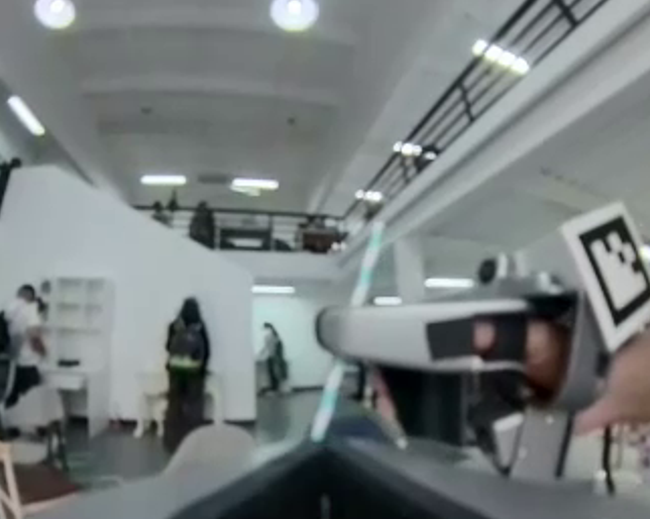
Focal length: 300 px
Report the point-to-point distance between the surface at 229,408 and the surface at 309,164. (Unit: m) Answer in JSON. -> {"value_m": 6.47}
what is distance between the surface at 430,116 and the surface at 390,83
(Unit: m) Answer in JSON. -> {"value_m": 1.58}
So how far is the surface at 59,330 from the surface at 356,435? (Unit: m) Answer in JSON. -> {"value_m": 3.96}
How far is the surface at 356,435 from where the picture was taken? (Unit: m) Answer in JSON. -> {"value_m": 0.98}
